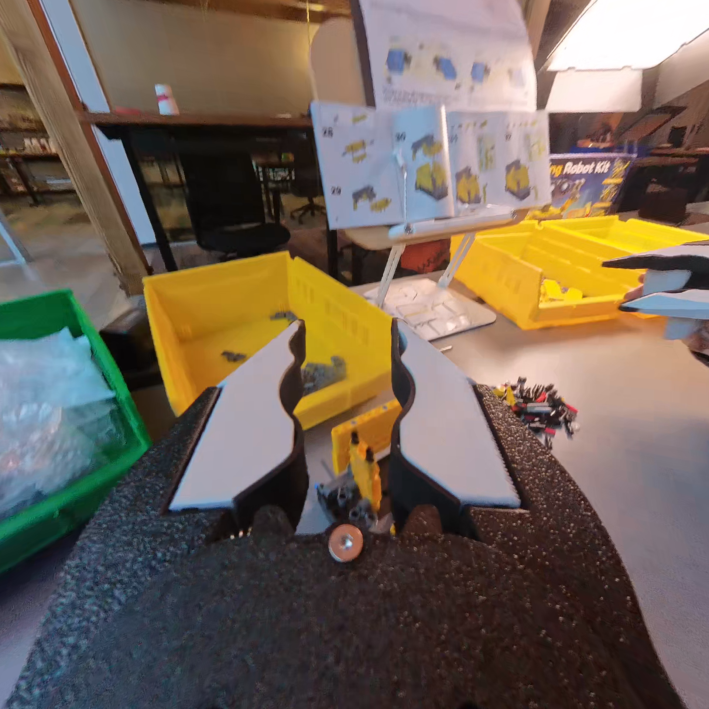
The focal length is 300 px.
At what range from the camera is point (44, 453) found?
18.6cm

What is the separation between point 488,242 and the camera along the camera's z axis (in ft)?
2.193

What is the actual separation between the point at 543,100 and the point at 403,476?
862mm

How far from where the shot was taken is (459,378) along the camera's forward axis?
9.7cm

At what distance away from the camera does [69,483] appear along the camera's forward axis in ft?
0.728

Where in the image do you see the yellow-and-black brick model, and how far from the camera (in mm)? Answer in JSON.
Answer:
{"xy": [358, 466], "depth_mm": 196}

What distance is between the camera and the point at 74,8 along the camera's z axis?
2.245m

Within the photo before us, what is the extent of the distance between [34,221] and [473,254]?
6.076 metres

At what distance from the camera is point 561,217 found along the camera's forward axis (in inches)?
26.89

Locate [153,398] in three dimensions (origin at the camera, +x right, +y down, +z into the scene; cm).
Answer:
(-24.6, 5.4, 36.4)

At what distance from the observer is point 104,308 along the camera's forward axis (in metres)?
2.028

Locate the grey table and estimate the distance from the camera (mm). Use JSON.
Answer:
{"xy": [613, 479], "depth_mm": 274}

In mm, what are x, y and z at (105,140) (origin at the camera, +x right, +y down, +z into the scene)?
(-2145, -1837, 2558)

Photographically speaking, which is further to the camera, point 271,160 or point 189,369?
point 271,160

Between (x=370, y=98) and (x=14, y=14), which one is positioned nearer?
(x=370, y=98)

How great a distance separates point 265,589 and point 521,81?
2.071ft

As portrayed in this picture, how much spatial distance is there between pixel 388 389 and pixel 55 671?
345 millimetres

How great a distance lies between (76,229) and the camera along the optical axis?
3876mm

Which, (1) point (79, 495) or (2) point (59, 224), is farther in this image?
(2) point (59, 224)
